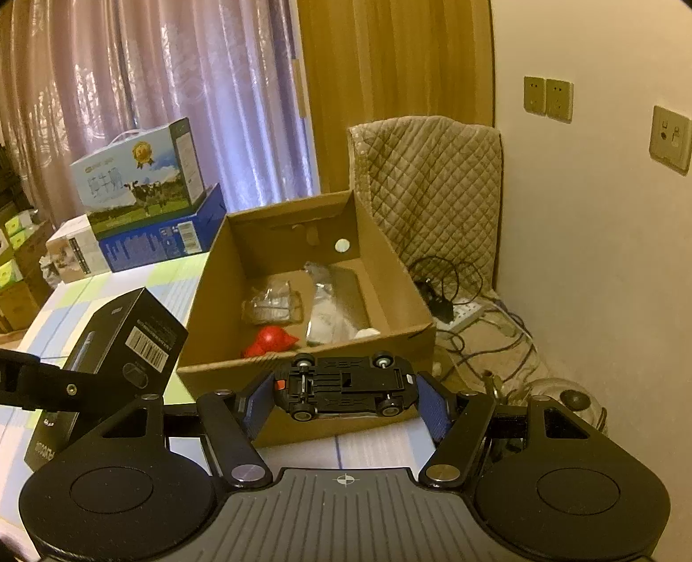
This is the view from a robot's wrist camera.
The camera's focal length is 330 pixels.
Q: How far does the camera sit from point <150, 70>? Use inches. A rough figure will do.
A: 47 inches
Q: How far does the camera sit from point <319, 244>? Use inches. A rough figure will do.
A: 22 inches
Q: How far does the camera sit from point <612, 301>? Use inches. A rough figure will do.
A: 20 inches
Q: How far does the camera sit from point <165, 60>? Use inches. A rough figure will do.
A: 46 inches
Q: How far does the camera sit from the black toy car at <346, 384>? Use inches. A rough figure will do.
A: 5 inches
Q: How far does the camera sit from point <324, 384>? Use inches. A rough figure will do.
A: 5 inches
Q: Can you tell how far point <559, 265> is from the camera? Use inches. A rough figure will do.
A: 26 inches
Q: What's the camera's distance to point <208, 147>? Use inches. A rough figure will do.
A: 59 inches
